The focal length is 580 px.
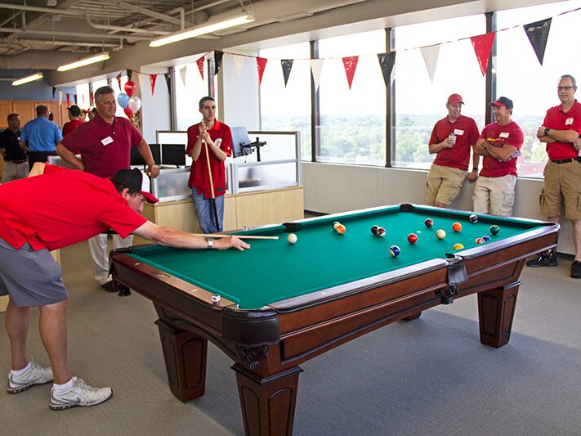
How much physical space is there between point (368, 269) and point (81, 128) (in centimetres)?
292

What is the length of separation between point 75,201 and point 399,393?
178cm

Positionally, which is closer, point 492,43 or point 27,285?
point 27,285

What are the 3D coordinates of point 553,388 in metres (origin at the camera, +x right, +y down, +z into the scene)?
(1.30, 0.84, 2.89)

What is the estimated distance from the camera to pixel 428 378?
3.02m

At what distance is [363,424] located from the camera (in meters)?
2.59

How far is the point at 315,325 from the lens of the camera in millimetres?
2085

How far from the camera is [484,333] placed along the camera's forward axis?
3423 mm

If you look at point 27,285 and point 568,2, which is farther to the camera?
point 568,2

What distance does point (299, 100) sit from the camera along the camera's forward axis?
27.9 ft

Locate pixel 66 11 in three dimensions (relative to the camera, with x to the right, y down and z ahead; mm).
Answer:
(-3070, -2835, 7961)

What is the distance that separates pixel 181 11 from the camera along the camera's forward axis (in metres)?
8.29

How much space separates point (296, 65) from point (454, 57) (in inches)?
109

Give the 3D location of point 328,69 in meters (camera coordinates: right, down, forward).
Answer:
(0.52, -2.01, 7.93)

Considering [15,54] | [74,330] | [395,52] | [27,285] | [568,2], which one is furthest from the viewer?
[15,54]

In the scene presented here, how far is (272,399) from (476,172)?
4277 mm

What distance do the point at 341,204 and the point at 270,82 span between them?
254 centimetres

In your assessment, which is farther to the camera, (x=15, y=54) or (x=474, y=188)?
(x=15, y=54)

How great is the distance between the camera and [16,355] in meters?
2.91

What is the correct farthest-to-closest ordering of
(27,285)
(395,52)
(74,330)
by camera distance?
(395,52)
(74,330)
(27,285)

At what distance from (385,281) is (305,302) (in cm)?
40

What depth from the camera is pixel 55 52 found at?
12928 mm

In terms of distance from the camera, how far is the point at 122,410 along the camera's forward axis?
108 inches
